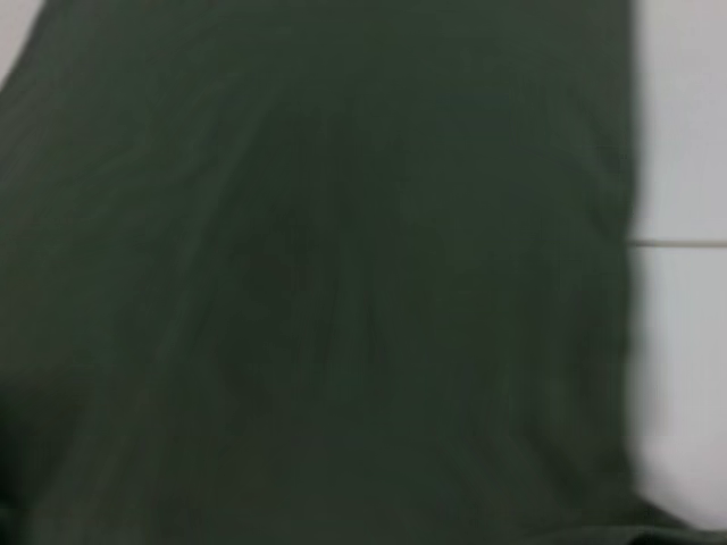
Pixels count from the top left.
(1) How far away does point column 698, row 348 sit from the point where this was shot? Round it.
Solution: It's 0.31 m away.
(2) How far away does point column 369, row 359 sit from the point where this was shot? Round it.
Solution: It's 0.36 m away.
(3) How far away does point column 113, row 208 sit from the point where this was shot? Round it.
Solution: It's 0.48 m away.
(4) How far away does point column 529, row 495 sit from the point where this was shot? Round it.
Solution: It's 0.29 m away.
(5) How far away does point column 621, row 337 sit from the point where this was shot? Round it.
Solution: It's 0.32 m away.
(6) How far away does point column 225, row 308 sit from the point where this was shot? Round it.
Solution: It's 0.40 m away.
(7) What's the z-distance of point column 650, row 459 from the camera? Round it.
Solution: Depth: 0.29 m.
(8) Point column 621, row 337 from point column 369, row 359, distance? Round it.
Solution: I get 0.12 m.
